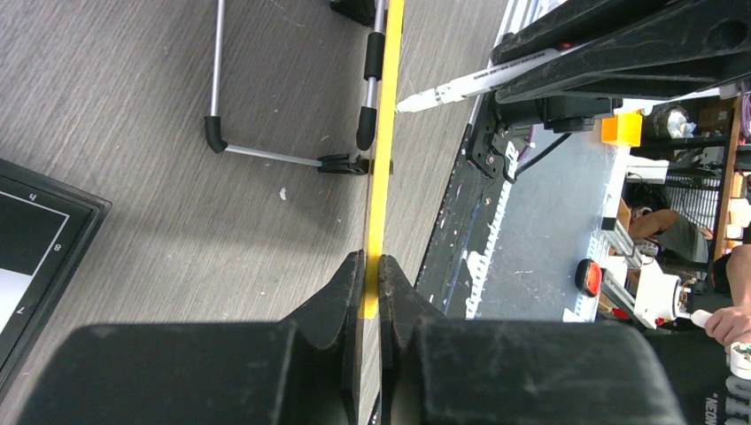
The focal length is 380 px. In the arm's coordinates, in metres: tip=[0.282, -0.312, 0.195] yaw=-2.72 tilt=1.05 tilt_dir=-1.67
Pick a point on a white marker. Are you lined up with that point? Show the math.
White marker: at (483, 81)
Going straight down, the gripper lands at: (215, 236)
Offset right in the picture ≈ 0.052 m
Offset up in the picture ≈ 0.076 m
Picture right, in the arm's axes = (cos(yaw), sin(yaw)) = (cos(-2.72), sin(-2.72)) = (-0.912, -0.409)
Picture up, in the arm's axes = (-sin(yaw), cos(yaw)) = (0.409, -0.912)
Move = offset right × picture right + offset up × picture up = 0.052 × (-0.912, -0.409) + 0.076 × (0.409, -0.912) = (-0.016, -0.091) m
Target = tip + move = (0.282, -0.312) + (-0.016, -0.091) = (0.266, -0.403) m
Length of the move = √((-0.016)² + (-0.091)²) = 0.092 m
Lined up (within 0.02 m)? 0.092 ≥ 0.02, so no
